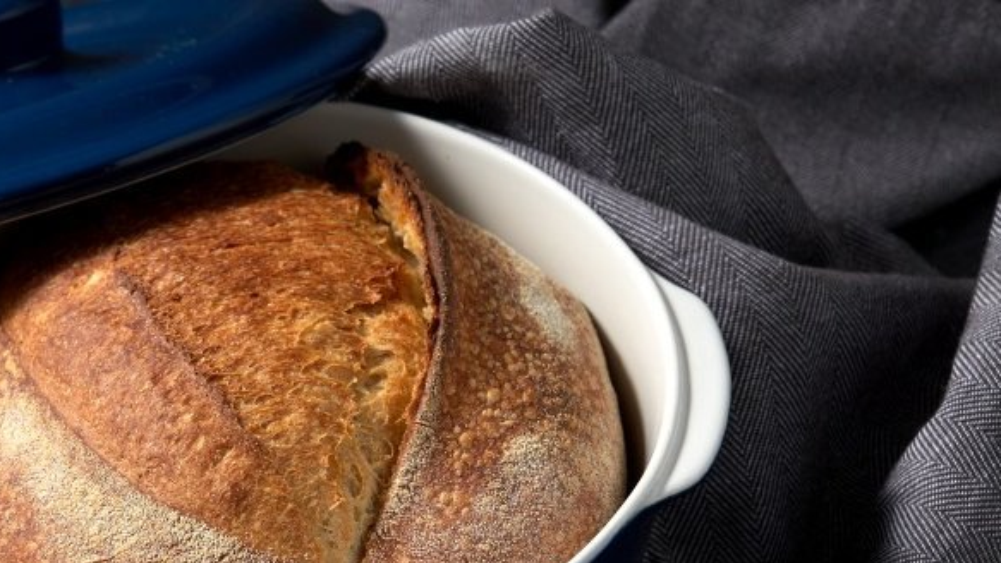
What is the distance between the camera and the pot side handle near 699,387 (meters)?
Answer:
0.694 meters.
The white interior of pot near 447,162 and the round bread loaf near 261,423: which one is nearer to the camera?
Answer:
The round bread loaf.
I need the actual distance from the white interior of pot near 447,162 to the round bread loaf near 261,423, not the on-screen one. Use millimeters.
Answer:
144 millimeters.
